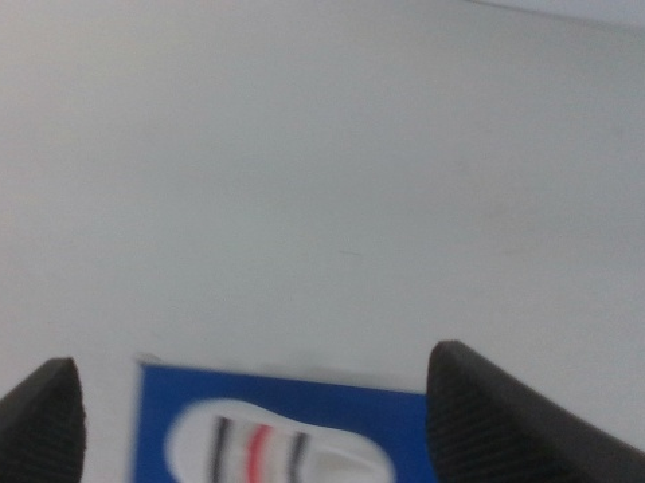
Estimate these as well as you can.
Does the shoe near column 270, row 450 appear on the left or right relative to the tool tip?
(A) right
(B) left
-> (A) right
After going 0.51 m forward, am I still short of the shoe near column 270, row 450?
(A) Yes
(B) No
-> (B) No
